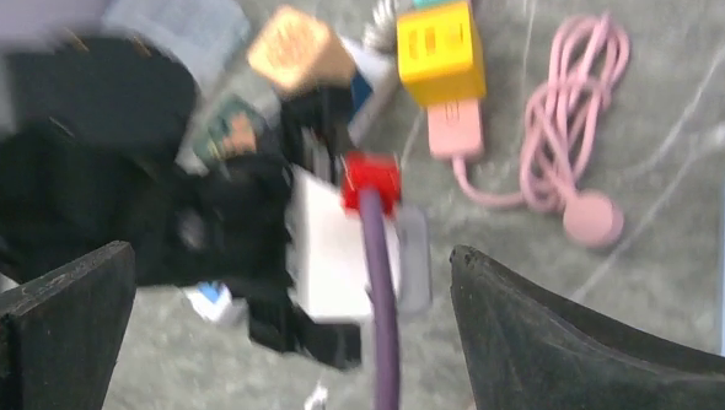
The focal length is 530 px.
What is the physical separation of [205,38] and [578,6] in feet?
1.25

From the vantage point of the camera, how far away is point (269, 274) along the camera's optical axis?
260mm

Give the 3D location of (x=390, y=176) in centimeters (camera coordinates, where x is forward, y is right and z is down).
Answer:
(19.2, 0.9, -1.0)

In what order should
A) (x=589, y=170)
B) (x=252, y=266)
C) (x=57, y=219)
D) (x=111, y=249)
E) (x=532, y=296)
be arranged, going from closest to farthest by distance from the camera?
(x=532, y=296) < (x=111, y=249) < (x=57, y=219) < (x=252, y=266) < (x=589, y=170)

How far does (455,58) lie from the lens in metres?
0.42

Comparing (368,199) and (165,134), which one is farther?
(368,199)

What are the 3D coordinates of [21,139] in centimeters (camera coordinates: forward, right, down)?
(14.5, -9.9, -1.9)

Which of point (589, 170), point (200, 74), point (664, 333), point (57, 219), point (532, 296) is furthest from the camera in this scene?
point (200, 74)

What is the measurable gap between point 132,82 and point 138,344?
0.46m

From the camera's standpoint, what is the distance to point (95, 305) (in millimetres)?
117

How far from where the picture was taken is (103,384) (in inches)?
4.89

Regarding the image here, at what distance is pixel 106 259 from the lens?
0.12 m

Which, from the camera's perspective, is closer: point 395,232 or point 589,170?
point 395,232

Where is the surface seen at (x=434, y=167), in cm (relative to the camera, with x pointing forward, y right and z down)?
(49.3, 6.4, -3.4)

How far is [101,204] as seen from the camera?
0.17 m

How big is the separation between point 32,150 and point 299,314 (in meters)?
0.17

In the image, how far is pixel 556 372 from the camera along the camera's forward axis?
0.09m

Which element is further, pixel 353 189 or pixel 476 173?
pixel 476 173

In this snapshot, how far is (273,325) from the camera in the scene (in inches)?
11.81

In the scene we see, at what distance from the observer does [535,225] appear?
17.68 inches

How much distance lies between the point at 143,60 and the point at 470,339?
13.9cm

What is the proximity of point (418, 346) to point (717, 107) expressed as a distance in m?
0.29

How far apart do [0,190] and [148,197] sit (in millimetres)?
45
